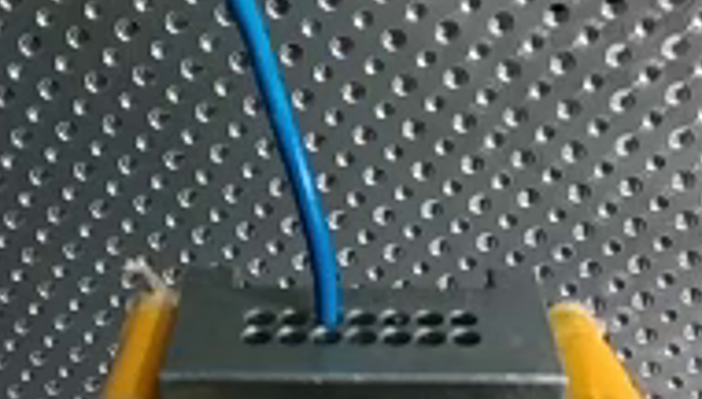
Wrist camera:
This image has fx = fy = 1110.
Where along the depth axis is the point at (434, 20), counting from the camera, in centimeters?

about 40.8 cm

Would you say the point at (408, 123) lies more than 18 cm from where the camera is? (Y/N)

Y

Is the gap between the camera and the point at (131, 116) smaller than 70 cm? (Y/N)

Y

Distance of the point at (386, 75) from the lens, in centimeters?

about 42.3 cm

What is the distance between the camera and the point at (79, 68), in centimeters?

about 43.5 cm

